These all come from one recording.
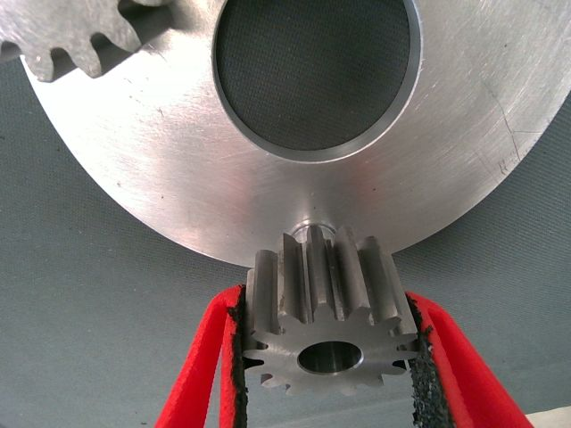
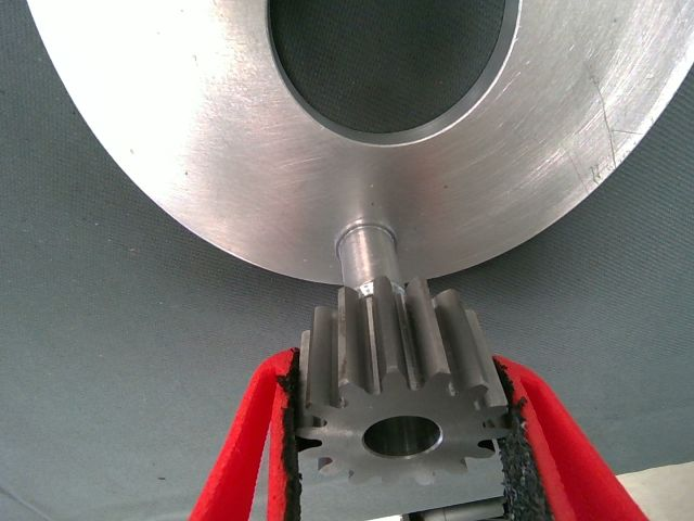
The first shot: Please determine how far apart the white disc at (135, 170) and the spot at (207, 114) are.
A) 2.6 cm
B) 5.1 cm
A
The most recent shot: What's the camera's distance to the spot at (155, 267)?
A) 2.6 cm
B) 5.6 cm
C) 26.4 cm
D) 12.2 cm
D
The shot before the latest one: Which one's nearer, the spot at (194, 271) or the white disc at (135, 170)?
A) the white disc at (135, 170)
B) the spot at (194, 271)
A
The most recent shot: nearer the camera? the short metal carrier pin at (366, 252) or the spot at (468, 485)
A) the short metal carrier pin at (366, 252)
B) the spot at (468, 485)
A
